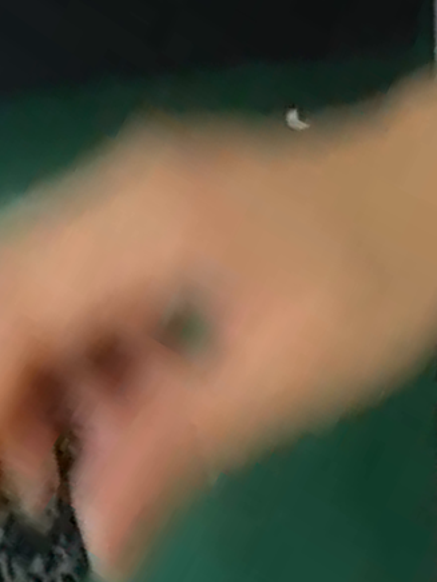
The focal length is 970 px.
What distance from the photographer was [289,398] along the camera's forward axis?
7.98 inches

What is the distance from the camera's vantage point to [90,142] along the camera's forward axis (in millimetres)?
369

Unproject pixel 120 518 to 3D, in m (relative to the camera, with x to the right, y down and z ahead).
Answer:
(-0.019, 0.044, 0.193)

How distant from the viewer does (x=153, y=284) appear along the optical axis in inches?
7.46

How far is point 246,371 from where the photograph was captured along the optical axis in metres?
0.198

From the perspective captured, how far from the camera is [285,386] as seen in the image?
0.202 m

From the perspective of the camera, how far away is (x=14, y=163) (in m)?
0.374

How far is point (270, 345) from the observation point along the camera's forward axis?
199mm

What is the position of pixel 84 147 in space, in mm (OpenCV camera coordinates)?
(-52, -56, 371)

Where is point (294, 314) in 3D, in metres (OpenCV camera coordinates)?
(0.016, 0.005, 0.200)

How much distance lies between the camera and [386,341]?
0.682 feet

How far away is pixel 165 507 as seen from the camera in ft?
0.644
